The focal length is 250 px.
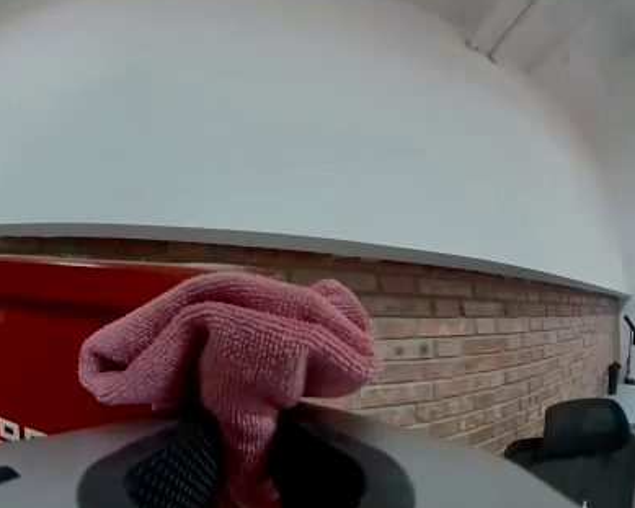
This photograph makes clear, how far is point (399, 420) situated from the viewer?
22.84 inches

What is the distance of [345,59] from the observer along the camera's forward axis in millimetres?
728

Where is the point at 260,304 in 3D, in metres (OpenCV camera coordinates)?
(-0.017, 0.015, 0.072)

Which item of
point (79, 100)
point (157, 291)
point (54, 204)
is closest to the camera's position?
point (157, 291)

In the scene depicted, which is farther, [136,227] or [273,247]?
[273,247]

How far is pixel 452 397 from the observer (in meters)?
0.658

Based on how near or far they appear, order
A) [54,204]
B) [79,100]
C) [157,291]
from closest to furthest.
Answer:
[157,291] < [54,204] < [79,100]

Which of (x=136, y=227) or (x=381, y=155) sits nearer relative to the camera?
(x=136, y=227)

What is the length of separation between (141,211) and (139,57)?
509 mm

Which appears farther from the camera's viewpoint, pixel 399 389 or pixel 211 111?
pixel 399 389

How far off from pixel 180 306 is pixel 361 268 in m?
0.615

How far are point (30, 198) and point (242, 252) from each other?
0.516 metres

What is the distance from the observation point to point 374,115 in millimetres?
674

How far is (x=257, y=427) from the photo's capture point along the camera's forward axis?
7.2 cm

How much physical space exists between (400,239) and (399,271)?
6.39 inches

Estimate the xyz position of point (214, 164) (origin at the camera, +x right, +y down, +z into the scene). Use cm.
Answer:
(-20.5, -19.2, 47.0)

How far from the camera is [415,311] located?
0.686m

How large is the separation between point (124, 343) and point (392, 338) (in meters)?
0.659

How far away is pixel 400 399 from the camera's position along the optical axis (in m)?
0.599

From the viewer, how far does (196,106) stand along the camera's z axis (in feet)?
1.639

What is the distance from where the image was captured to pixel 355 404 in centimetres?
55.3

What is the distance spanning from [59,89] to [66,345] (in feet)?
2.617

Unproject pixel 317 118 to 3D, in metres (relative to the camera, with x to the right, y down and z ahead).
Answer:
(0.011, -0.342, 0.599)
